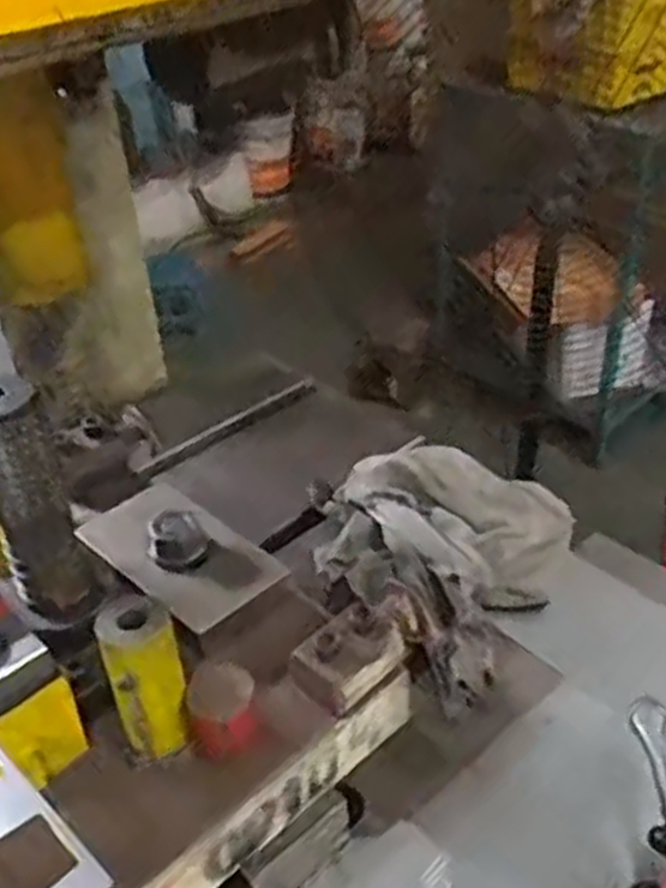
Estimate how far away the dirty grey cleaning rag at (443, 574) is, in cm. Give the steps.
Opposite edges: (315, 482), (494, 680)
Actual span ≈ 23.4 cm
Span in pixels = √((494 - 315)² + (680 - 482)²) = 267 px
Focal length ≈ 960 px
Distance = focal length · actual span / span in pixels = 960 · 23.4 / 267 = 84.1 cm
